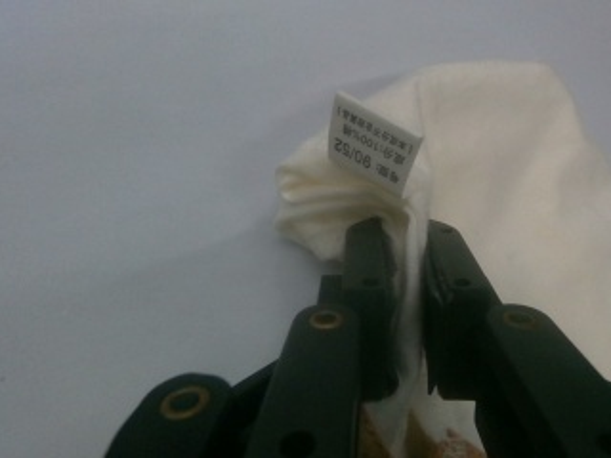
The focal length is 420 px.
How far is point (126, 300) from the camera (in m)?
0.094
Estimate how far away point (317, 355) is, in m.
0.062
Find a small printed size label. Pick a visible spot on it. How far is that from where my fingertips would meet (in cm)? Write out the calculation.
Where the fingertips would meet: at (394, 256), depth ≈ 11.4 cm
Small printed size label: at (371, 145), depth ≈ 8.6 cm
Forward = object depth − fingertip depth = 8.6 − 11.4 = -2.8 cm
Right of the fingertips ≈ -0.7 cm
Down from the fingertips ≈ -2.5 cm
Straight-line distance = √(forward² + right² + down²) = √((-2.8)² + (-0.7)² + (-2.5)²) = 3.8 cm
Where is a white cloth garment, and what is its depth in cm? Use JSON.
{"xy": [512, 180], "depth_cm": 11.9}
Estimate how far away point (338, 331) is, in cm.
6.8
